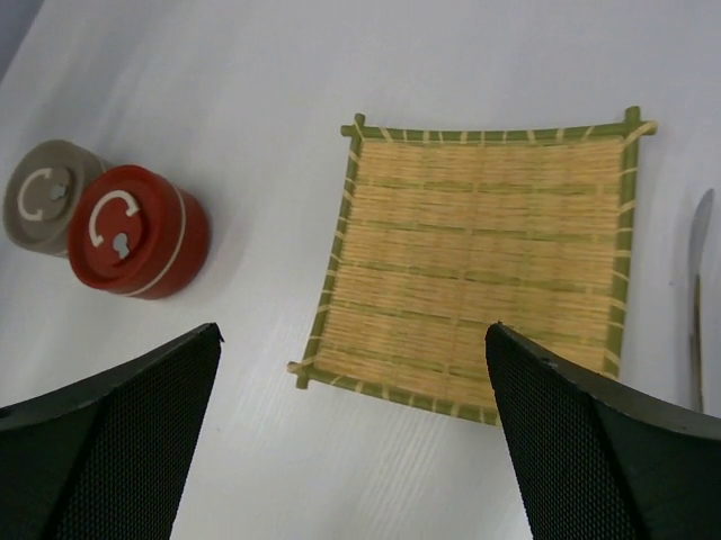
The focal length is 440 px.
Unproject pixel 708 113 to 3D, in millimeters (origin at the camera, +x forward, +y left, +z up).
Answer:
(290, -231, 107)

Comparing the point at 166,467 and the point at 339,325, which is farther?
the point at 339,325

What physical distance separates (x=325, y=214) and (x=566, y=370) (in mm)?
298

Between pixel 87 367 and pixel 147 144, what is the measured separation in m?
0.248

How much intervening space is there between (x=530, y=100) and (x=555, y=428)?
30.4cm

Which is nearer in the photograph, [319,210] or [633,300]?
[633,300]

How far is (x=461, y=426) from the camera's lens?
301 mm

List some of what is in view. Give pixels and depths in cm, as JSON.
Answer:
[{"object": "red tin", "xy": [130, 230], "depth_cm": 37.6}, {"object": "yellow bamboo mat", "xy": [479, 281], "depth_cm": 31.6}, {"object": "beige tin", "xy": [45, 198], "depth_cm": 43.1}]

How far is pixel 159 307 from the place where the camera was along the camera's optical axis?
427mm

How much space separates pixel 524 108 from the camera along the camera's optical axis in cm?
33.7

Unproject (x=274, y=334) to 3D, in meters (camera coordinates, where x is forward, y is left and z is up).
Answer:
(0.373, 0.072, -0.051)

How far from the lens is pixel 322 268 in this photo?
370mm

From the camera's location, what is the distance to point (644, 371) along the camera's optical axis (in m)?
0.266

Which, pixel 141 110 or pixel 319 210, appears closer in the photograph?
pixel 319 210

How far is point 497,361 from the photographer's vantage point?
0.467 ft

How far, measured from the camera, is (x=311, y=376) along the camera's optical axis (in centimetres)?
32.4

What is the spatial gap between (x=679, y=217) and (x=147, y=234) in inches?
15.64

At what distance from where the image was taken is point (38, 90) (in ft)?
1.961
